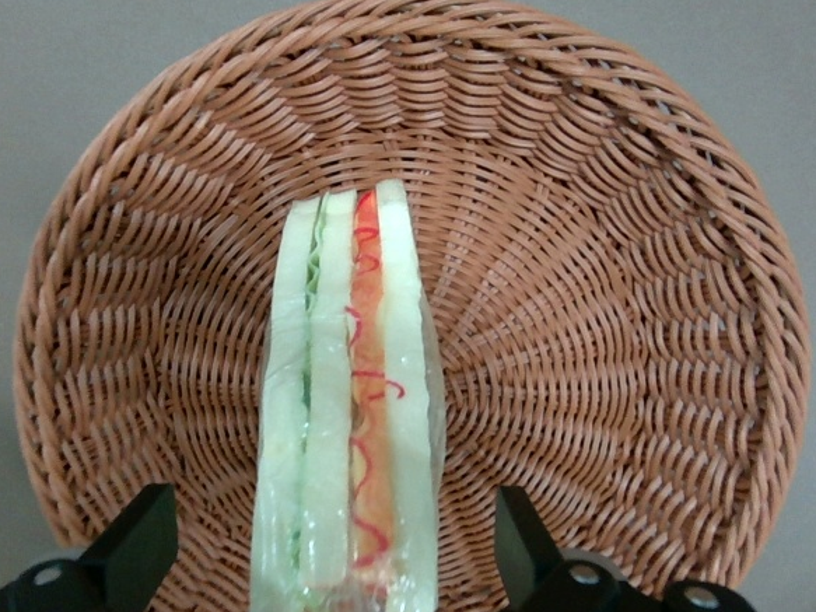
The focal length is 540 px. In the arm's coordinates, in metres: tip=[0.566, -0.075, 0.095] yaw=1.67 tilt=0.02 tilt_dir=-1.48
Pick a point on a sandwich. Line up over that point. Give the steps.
Sandwich: at (345, 425)
Going straight down, the gripper lands at: (339, 493)
Error right in the picture ≈ 0.002 m
Error up in the picture ≈ 0.025 m
Picture right, in the arm's axes = (cos(yaw), sin(yaw)) = (cos(1.67), sin(1.67)) = (-0.099, 0.995)
Picture up, in the arm's axes = (-sin(yaw), cos(yaw)) = (-0.995, -0.099)
Move = error right × picture right + error up × picture up = 0.002 × (-0.099, 0.995) + 0.025 × (-0.995, -0.099) = (-0.025, 0.000) m
New position = tip + move = (0.566, -0.075) + (-0.025, 0.000) = (0.541, -0.075) m
Length of the move = √((-0.025)² + 0.000²) = 0.025 m
Lined up already (within 0.02 m)? 0.025 ≥ 0.02, so no
